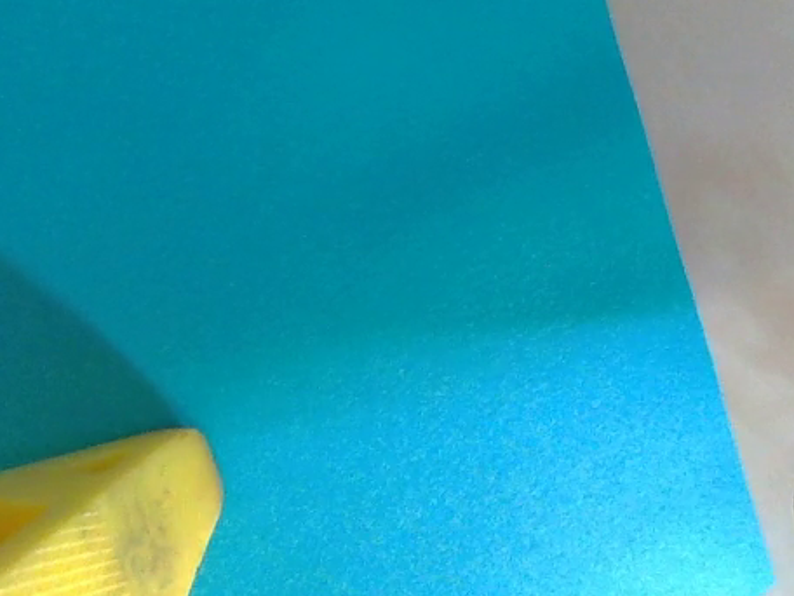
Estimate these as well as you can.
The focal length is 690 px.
How much should the claw move across and up or down to aim at the sheet at [300, 178]? Measure in cm. No need to be exact. Format: JSON Positive means left and down. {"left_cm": 3, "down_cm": -4}
How much further along its pointing direction must the tool tip go to reach the level of the sheet at [300, 178]? Measure in cm. No need to be exact. Format: JSON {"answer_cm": 1}
